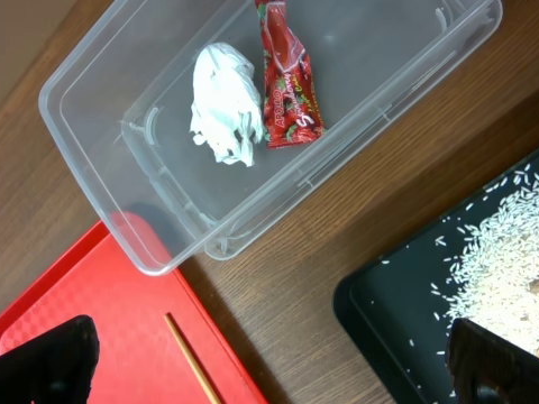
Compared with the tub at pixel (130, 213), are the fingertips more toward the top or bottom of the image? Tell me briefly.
The fingertips are nearer the bottom of the image than the tub at pixel (130, 213).
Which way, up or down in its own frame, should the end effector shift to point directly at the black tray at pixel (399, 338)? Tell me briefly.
Move down.
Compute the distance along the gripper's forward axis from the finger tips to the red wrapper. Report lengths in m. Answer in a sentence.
For the fingertips to be even with the red wrapper, the arm must advance 0.257 metres.
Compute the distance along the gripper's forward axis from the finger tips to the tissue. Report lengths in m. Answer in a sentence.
For the fingertips to be even with the tissue, the arm must advance 0.254 metres.
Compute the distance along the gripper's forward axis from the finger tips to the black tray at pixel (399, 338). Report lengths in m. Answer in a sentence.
For the fingertips to be even with the black tray, the arm must advance 0.157 metres.
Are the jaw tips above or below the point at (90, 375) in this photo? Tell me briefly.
The jaw tips appear above the point at (90, 375) in the photo.
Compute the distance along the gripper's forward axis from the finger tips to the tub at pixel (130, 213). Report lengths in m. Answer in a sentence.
For the fingertips to be even with the tub, the arm must advance 0.184 metres.
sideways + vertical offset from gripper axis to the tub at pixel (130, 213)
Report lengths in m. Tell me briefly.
It's 0.112 metres left and 0.057 metres down.
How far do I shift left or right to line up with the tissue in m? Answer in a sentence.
The horizontal offset in the image from the tool tip to the tissue is 0.043 metres left.
